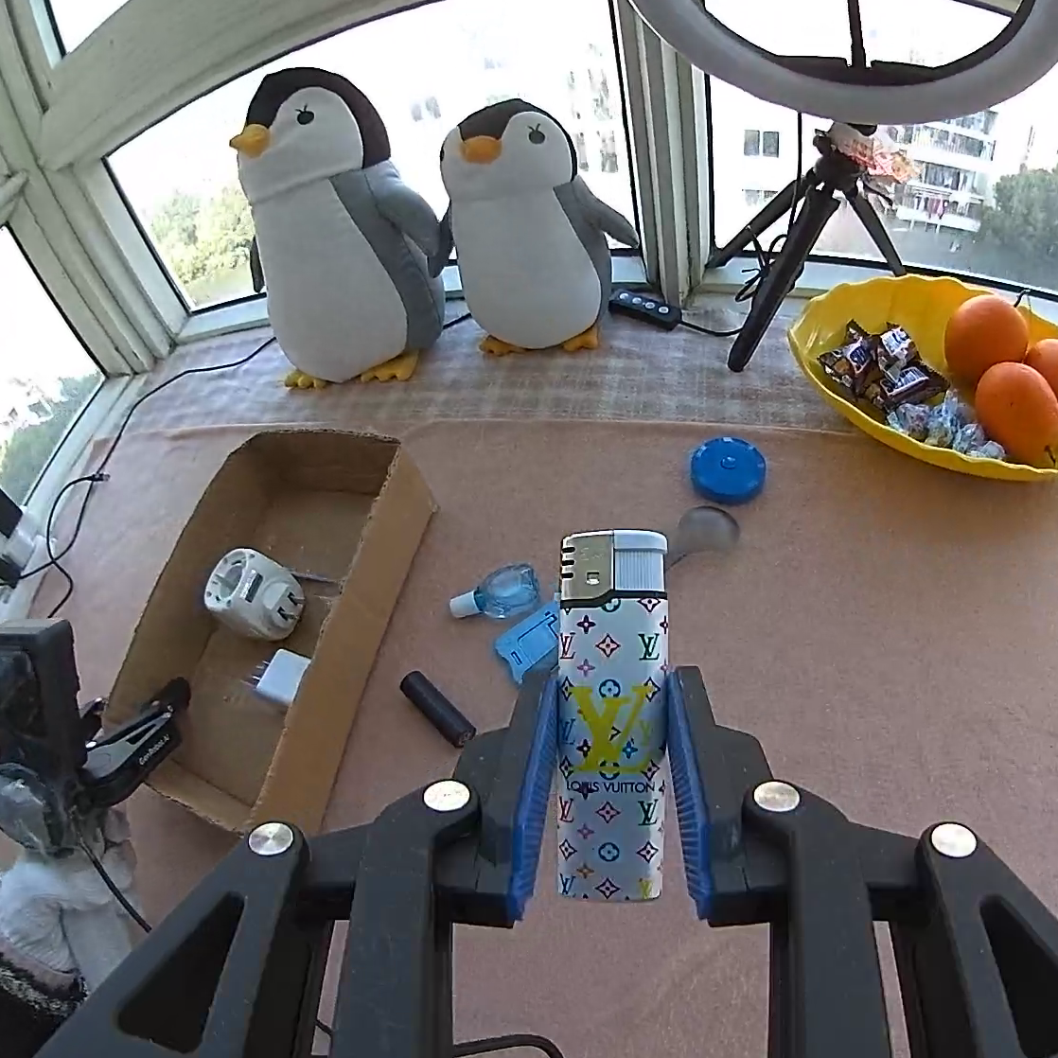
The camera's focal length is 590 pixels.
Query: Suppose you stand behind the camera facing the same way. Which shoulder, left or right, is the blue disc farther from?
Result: Left.
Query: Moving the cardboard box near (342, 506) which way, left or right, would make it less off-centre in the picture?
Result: Right.
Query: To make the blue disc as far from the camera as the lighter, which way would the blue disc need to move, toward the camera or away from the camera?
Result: Toward the camera.
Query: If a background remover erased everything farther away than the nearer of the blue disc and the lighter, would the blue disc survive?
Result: No.
